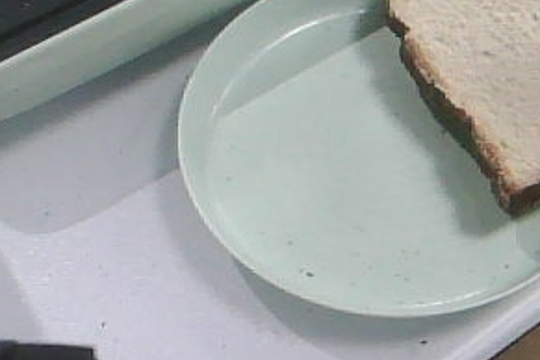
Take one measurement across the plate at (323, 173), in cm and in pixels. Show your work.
Actual size ≈ 17.2 cm
Opposite edges: (221, 33), (514, 290)
Apparent size = √((514 − 221)² + (290 − 33)²) = 390 px
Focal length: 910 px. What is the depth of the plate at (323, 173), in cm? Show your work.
Depth = focal length × actual size ÷ apparent size = 910 × 17.2 ÷ 390 = 40.1 cm
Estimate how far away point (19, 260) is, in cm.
37.7
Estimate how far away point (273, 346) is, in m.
0.354
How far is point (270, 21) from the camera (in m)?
0.421
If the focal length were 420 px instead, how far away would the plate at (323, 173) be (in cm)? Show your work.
Depth = focal length × actual size ÷ apparent size = 420 × 17.2 ÷ 390 = 18.5 cm
